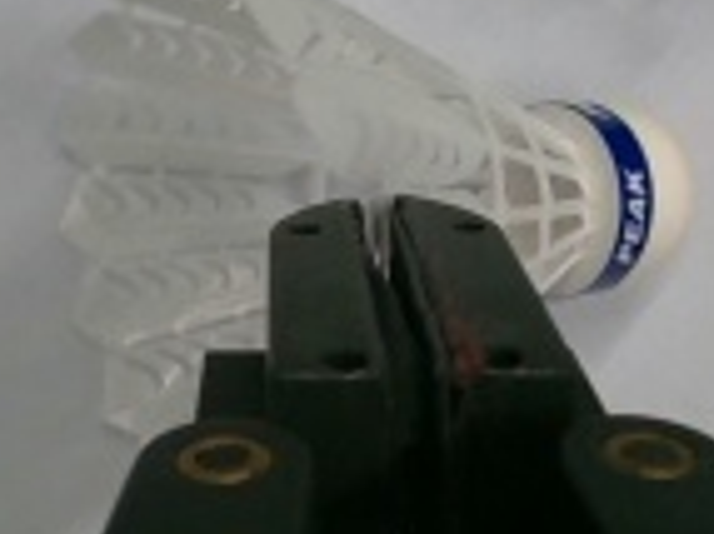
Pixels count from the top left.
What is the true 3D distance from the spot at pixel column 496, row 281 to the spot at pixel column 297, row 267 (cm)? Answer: approximately 2.0 centimeters
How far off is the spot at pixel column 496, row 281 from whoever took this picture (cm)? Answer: approximately 10.1 centimeters
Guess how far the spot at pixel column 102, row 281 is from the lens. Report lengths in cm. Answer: approximately 13.6 centimeters
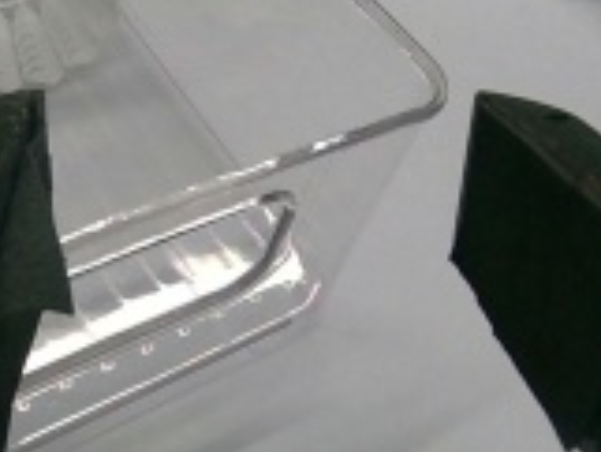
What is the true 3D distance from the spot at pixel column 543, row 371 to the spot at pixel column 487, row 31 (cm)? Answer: approximately 22.7 centimeters
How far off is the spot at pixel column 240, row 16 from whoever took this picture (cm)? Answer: approximately 27.2 centimeters
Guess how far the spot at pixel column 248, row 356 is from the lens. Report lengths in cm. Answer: approximately 19.6 centimeters
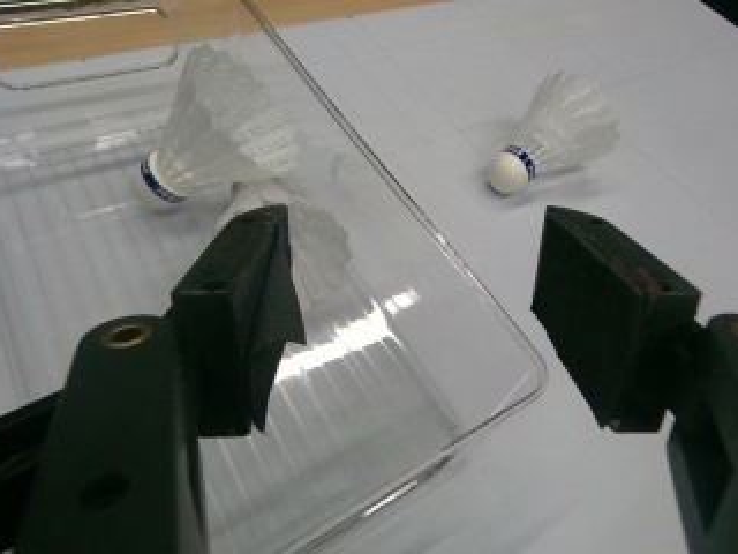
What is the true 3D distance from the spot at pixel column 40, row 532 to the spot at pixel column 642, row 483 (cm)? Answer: approximately 23.7 centimeters
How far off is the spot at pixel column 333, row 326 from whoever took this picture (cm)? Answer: approximately 24.2 centimeters
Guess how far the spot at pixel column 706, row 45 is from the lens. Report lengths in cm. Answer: approximately 47.7 centimeters
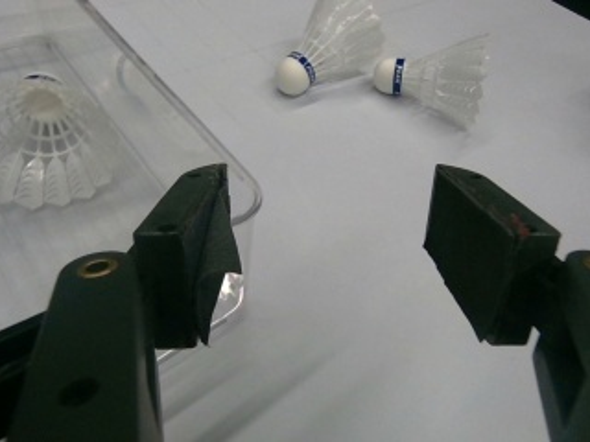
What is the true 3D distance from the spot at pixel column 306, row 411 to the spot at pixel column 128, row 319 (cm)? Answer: approximately 12.1 centimeters
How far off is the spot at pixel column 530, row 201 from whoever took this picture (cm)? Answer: approximately 25.8 centimeters
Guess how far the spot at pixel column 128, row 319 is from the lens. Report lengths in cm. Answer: approximately 6.4 centimeters
